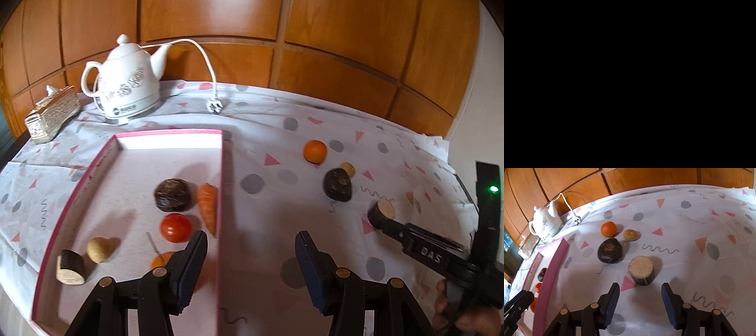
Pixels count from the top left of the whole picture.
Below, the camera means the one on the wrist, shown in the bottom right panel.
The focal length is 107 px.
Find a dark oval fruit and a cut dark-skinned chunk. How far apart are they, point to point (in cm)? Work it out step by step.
Dark oval fruit: at (610, 253), depth ≈ 18.2 cm
Cut dark-skinned chunk: at (641, 272), depth ≈ 14.0 cm
Difference in the image plane ≈ 6.1 cm
Depth difference = 18.2 - 14.0 = 4.2 cm
Distance = sqrt(difference in the image plane^2 + depth difference^2) = sqrt(6.1^2 + 4.2^2) = 7.4 cm
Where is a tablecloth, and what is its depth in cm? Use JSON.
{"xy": [703, 225], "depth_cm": 20.3}
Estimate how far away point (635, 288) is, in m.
0.15
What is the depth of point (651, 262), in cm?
14.6
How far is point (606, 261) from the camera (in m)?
0.18
